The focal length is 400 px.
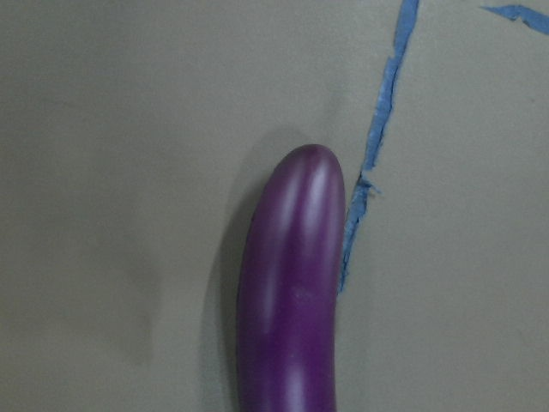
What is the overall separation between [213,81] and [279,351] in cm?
12.2

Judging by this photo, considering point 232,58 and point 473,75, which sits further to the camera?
point 473,75

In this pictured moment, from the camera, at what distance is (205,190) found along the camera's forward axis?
185 mm

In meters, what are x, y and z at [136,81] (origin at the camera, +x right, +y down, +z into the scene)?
(-0.062, -0.057, 0.179)

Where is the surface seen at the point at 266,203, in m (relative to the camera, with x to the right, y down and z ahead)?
(-0.004, -0.002, 0.163)

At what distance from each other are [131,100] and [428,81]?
0.14m

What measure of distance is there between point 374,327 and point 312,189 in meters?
0.09

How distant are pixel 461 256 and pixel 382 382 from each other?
76 millimetres

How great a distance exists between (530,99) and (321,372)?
179 millimetres

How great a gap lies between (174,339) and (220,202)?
6.7cm

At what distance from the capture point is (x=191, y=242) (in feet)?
0.61

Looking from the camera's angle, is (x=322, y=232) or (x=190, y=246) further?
(x=190, y=246)

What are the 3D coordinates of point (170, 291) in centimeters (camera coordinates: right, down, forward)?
(-4.8, 3.8, 18.3)

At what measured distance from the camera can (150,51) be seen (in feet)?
0.59

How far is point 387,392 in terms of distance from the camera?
201mm

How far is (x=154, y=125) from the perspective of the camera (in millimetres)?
181

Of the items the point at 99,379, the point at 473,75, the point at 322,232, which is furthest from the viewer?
the point at 473,75

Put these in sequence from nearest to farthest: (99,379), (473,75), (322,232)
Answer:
(322,232) < (99,379) < (473,75)

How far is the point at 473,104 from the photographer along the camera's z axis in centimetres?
20.7

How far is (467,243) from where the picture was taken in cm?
20.7

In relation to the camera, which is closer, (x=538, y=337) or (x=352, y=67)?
(x=352, y=67)

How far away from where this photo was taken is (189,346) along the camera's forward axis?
0.18 m

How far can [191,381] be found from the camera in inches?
7.31
